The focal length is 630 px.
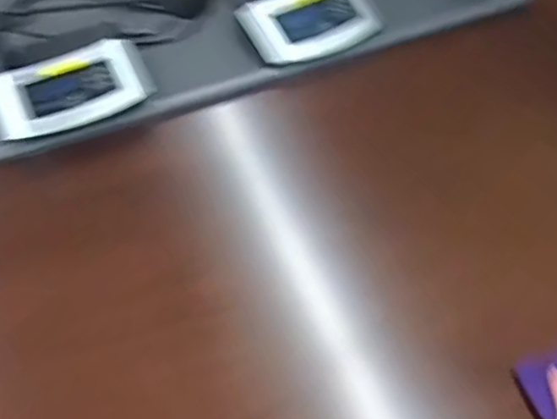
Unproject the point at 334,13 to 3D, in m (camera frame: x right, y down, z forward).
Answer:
(0.080, -0.281, 0.886)

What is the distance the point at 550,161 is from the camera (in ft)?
3.258

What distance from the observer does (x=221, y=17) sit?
932 millimetres

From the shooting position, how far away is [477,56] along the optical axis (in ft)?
3.178

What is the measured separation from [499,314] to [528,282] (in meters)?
0.112

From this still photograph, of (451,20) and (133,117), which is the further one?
(451,20)

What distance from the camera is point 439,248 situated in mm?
1267

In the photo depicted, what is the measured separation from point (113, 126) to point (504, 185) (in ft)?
2.194

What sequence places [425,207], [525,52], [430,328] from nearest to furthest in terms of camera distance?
1. [525,52]
2. [425,207]
3. [430,328]

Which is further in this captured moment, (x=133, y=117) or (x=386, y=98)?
(x=386, y=98)

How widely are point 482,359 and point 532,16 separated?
0.703 meters

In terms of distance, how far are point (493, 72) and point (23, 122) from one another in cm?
68.8

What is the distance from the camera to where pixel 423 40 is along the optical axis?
1.021 m

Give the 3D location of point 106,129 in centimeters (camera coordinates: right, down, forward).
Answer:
(-23.1, -10.7, 82.9)

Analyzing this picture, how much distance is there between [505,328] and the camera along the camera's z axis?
126.0 centimetres

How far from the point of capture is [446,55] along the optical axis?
0.999 m

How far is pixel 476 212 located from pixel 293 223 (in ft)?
5.195

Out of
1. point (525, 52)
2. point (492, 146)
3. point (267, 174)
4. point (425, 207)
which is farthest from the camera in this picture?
point (267, 174)

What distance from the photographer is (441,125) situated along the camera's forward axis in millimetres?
1100

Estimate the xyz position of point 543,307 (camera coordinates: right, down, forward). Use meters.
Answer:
(0.487, 0.179, 1.181)

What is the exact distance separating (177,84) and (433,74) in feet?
1.402

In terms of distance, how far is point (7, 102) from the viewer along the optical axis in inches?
30.40

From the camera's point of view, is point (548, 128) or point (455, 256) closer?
point (548, 128)
